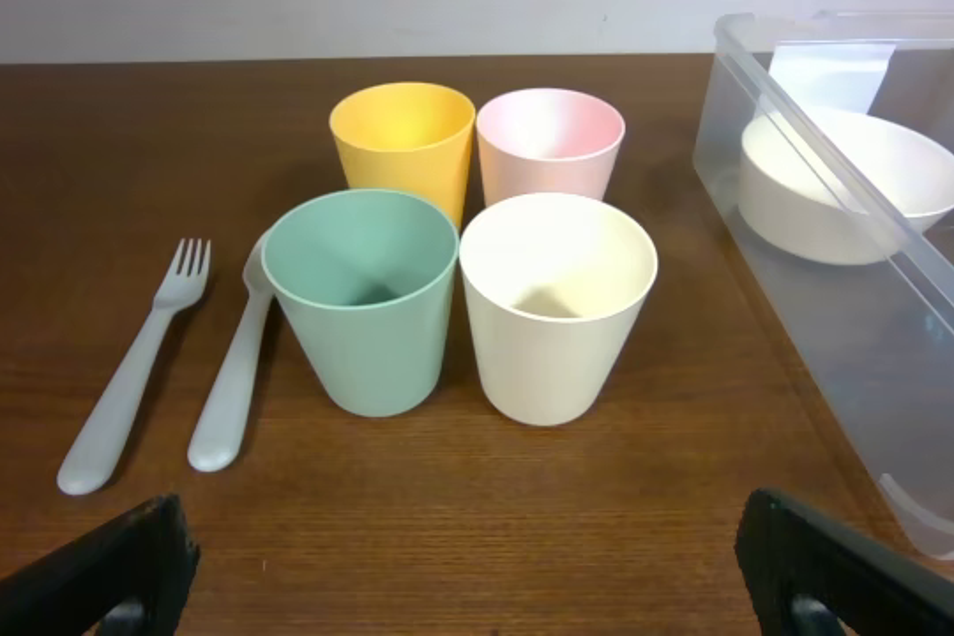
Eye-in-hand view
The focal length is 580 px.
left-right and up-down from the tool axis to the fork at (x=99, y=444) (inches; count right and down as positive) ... (-6.5, 3.5)
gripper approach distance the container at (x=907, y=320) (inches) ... 4.6
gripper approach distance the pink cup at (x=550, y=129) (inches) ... 10.8
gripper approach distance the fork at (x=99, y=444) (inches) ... 5.2
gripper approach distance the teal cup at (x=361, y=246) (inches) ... 7.4
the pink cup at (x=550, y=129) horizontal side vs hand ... right
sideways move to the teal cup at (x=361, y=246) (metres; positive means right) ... -0.052
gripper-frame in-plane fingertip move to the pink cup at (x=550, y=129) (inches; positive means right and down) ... (1.8, -1.0)
